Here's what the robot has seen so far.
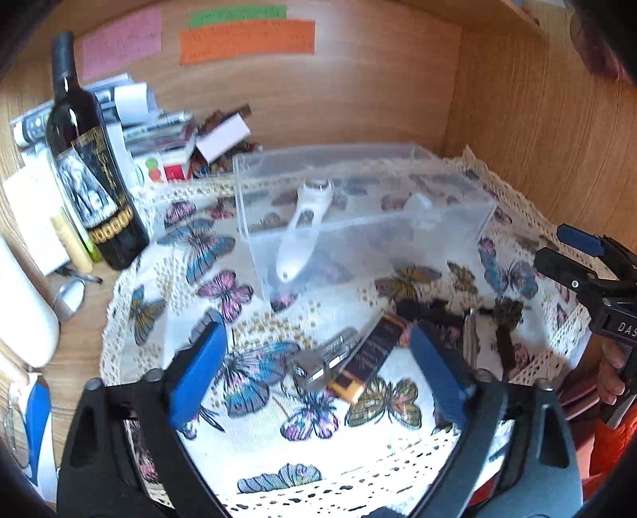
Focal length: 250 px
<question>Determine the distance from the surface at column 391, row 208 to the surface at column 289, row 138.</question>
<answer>212 mm</answer>
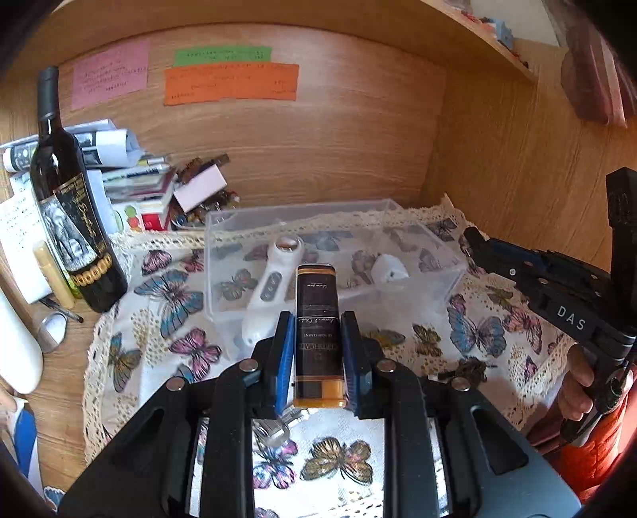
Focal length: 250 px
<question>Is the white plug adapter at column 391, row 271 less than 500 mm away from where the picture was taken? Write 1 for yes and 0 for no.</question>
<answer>1</answer>
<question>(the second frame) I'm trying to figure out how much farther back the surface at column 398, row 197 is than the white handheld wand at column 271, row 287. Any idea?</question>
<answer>270 mm</answer>
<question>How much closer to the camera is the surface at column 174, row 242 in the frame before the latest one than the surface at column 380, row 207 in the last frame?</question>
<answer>110 mm</answer>
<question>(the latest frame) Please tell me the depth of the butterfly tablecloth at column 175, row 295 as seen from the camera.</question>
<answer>239 mm</answer>
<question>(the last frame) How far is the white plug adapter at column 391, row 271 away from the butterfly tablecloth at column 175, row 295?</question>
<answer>246 mm</answer>
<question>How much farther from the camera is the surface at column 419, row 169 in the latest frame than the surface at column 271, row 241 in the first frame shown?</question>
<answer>335 mm</answer>
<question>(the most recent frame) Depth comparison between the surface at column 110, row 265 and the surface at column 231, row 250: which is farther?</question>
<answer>the surface at column 231, row 250</answer>
